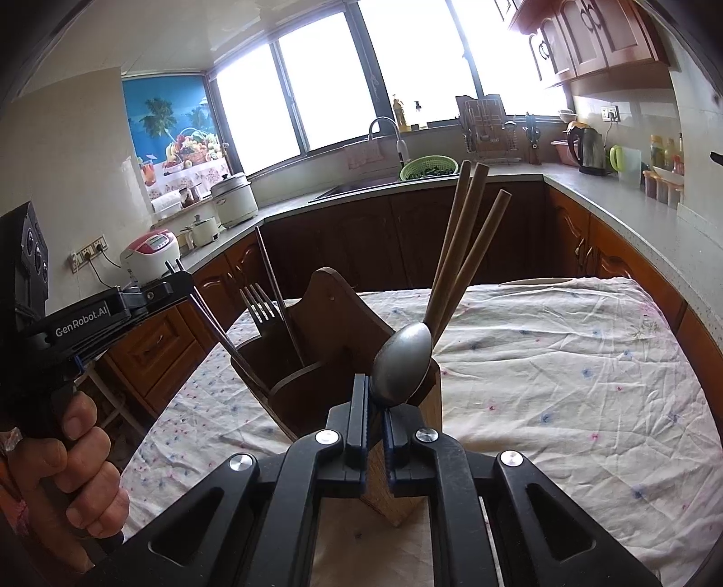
Prompt: Can you estimate how far the floral tablecloth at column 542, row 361 is from the metal spoon at column 401, row 364 in metres?
Response: 0.259 m.

Prompt: What would the metal spoon measure tip to tip in metres?
Response: 0.034 m.

Prompt: Planning a pinch grasp on the metal spoon: how wide is it in metres?
Response: 0.019 m.

